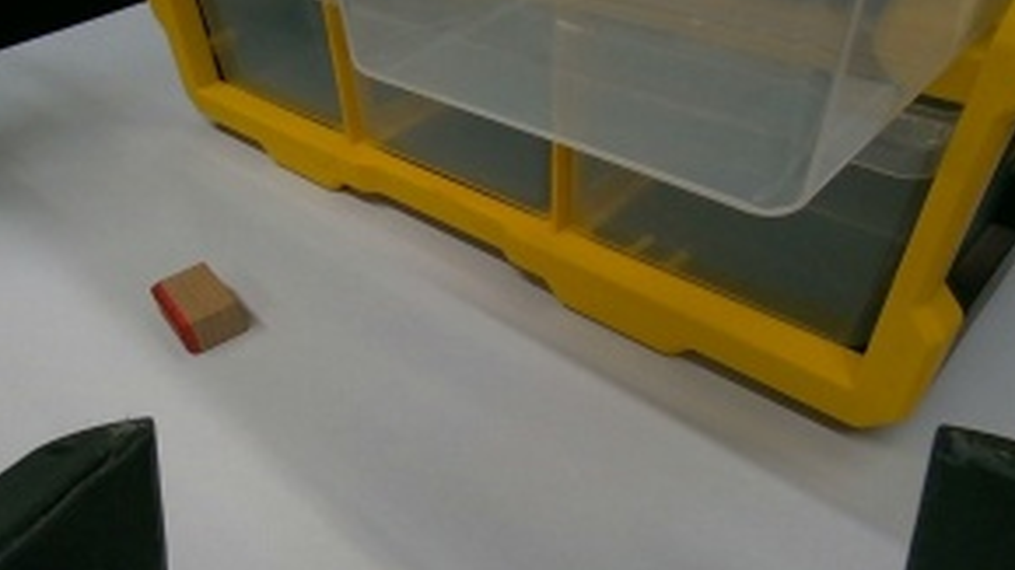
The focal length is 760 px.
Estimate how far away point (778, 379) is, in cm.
24.7
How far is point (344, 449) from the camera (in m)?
0.260
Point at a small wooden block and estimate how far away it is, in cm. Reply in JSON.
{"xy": [204, 309], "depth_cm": 29.5}
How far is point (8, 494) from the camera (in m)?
0.070
